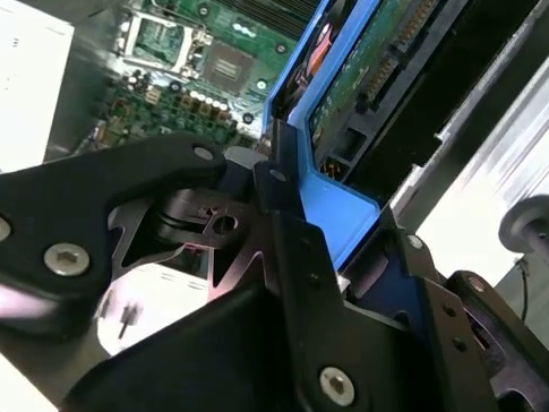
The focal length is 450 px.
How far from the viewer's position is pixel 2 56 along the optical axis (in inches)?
10.48

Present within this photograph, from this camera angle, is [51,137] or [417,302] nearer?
[417,302]

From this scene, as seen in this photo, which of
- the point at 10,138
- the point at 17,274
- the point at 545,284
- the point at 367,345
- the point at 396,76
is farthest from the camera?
the point at 545,284

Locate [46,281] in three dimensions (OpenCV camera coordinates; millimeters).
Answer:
(-32, 10, 63)

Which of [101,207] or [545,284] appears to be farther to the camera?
[545,284]

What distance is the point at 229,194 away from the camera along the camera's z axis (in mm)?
109

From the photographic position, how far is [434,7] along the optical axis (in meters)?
0.110

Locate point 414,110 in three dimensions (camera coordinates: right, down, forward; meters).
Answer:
(0.038, -0.026, 0.121)

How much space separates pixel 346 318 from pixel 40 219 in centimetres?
5.3

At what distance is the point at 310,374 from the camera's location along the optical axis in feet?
0.209

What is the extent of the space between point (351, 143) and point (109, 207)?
0.073 m

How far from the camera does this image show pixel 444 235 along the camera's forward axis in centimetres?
54.4

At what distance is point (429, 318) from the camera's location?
90mm

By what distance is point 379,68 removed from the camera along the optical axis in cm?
12.0

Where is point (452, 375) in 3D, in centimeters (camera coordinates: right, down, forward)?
(3.0, 2.9, 7.6)

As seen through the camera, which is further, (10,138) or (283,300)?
(10,138)

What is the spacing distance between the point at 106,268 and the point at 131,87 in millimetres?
378

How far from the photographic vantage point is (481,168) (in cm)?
49.5

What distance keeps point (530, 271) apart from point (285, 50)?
5.400ft

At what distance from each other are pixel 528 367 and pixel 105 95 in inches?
16.36

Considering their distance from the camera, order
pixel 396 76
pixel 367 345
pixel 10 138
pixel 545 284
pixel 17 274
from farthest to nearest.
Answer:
pixel 545 284 → pixel 10 138 → pixel 396 76 → pixel 367 345 → pixel 17 274

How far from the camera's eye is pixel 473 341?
88 millimetres
